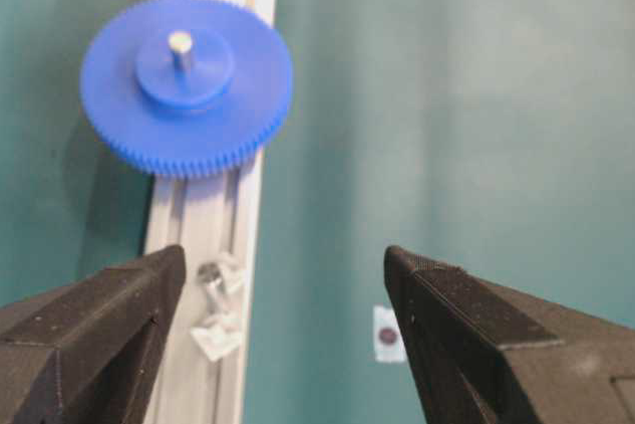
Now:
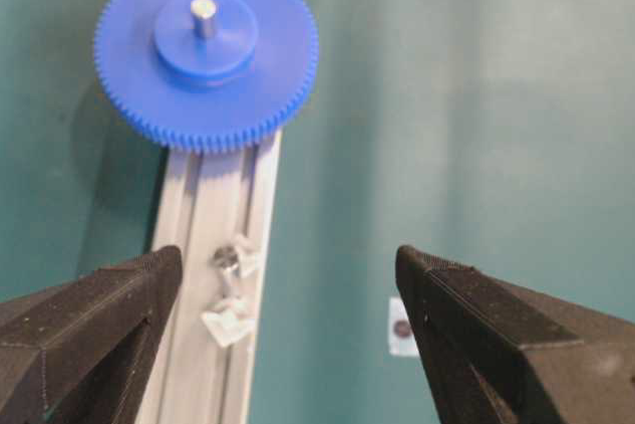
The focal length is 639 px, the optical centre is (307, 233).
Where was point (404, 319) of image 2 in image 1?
[389, 325]
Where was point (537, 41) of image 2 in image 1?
[504, 56]
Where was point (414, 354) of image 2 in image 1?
[400, 359]
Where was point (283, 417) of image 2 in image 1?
out of view
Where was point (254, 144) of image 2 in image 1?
[235, 167]
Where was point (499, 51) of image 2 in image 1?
[468, 67]
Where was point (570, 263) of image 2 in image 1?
[546, 265]
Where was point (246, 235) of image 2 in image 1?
[231, 253]
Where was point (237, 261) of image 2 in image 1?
[220, 277]
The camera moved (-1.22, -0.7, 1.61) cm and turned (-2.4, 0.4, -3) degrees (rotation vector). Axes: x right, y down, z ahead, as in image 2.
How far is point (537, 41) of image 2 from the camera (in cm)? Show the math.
Match in image 1: (504, 56)
Lens distortion: small
Corrected for the turn = (504, 56) rotated by (2.4, -0.4, 3) degrees = (511, 38)
Shift in x = 511 - 537 = -26 px
Pixels from centre = 511 - 307 = 204 px
Depth = (focal length * move right - pixels from centre * move ahead) / shift = (639 * (-1.22) - 204 * 1.61) / (-26) = (-779.58 - 328.44) / (-26) = -1108.02 / (-26) = 42.6 cm
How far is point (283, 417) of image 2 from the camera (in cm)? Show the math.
Match in image 1: out of view, so can't triangulate
Depth: about 33.8 cm
